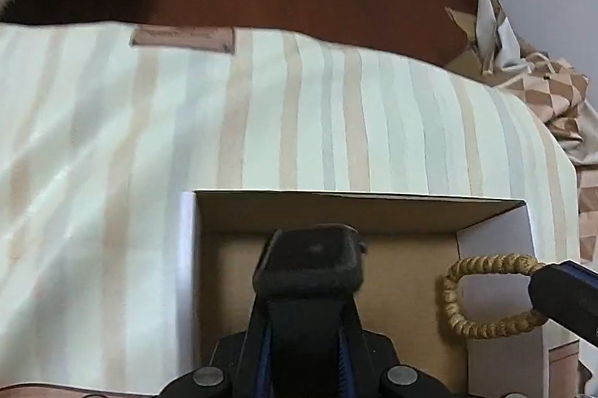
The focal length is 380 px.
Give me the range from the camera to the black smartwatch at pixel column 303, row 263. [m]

0.102 meters

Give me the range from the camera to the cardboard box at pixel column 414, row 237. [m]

0.241 meters

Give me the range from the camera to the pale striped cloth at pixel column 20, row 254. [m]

0.173 meters

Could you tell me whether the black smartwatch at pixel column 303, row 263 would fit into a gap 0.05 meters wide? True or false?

True

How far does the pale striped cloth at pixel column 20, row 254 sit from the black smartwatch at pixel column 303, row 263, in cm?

17.6 centimeters

